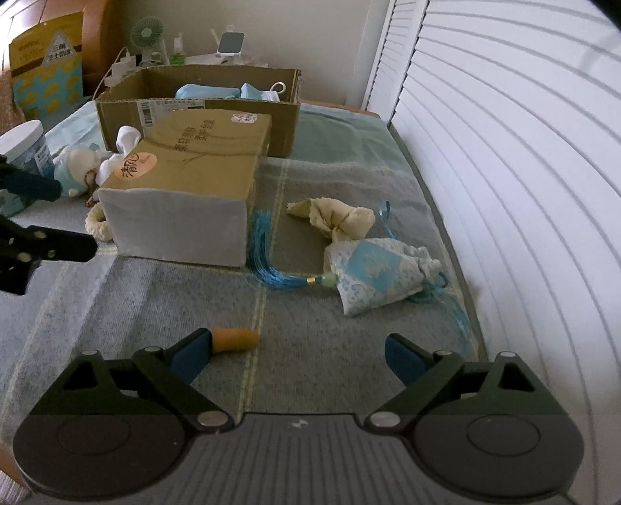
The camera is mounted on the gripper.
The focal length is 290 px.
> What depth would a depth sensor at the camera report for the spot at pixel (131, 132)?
About 0.228 meters from the camera.
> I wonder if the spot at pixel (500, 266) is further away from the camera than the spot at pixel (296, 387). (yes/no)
Yes.
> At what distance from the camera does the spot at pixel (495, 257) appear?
Roughly 0.197 meters.
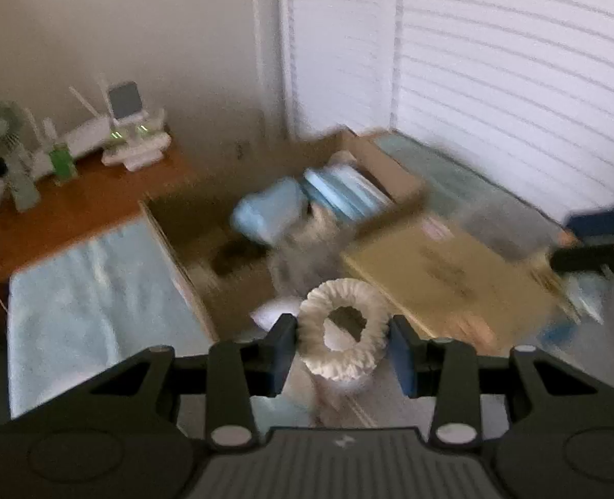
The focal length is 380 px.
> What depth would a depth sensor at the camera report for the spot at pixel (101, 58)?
About 0.706 meters from the camera.
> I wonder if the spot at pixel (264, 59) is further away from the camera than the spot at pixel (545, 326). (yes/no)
Yes.
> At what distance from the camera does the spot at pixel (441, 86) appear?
Roughly 0.468 meters.
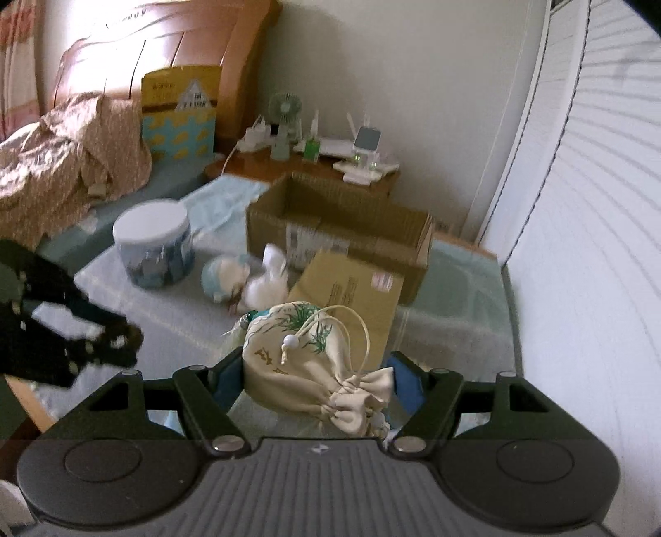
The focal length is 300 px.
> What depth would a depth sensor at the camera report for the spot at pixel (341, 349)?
About 0.127 meters from the camera.
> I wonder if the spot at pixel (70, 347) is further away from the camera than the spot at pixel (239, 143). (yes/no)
No.
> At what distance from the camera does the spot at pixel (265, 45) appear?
Roughly 0.850 meters.
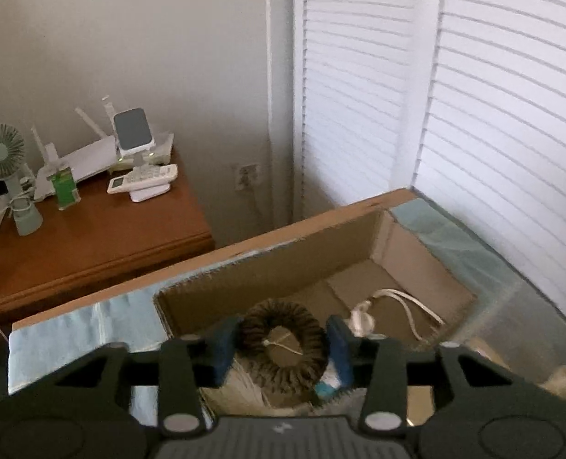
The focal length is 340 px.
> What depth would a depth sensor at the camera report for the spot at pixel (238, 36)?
About 0.734 meters from the camera.
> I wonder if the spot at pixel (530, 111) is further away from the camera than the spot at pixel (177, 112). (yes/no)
No.
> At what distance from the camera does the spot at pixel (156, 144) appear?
Roughly 0.696 meters.
